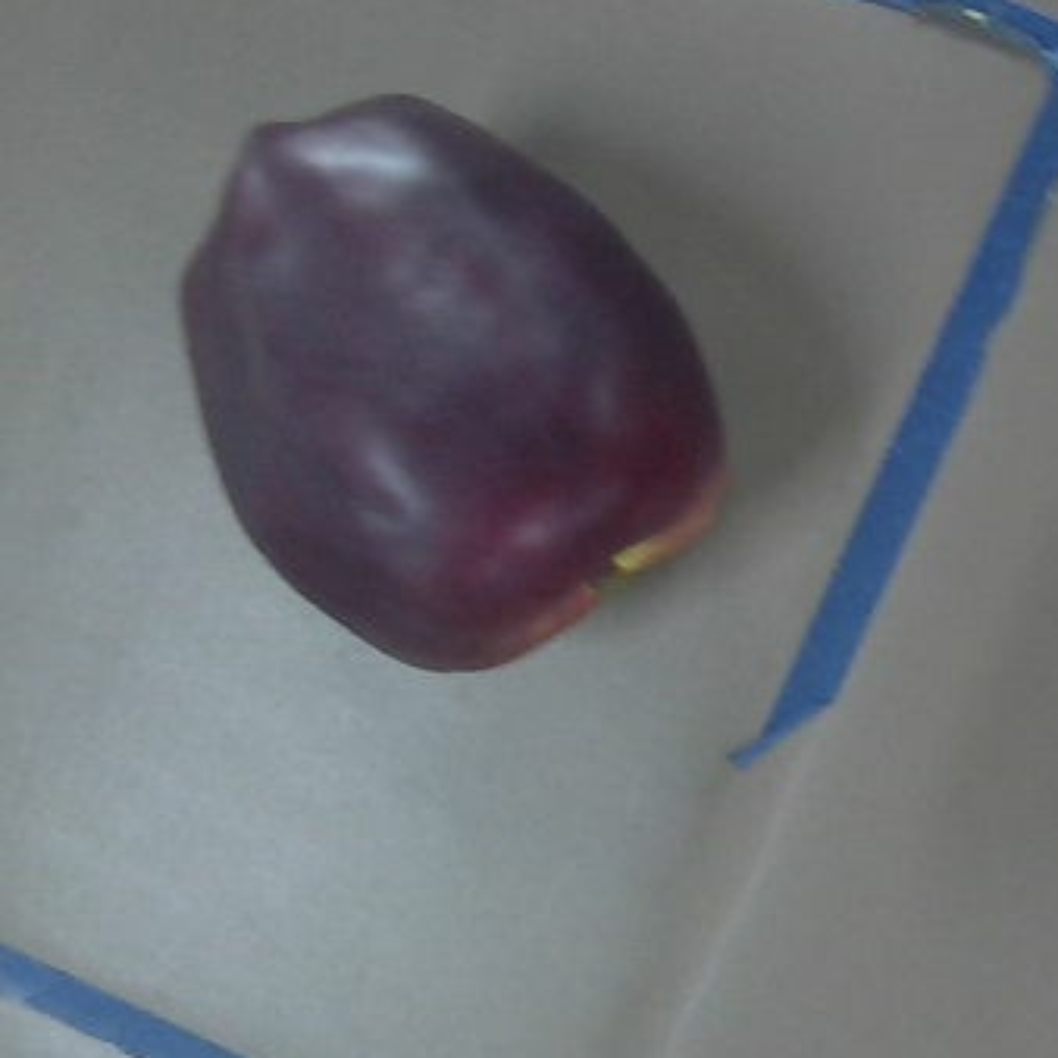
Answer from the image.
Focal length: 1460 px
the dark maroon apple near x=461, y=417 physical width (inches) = 3.0
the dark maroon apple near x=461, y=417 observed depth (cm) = 22.3
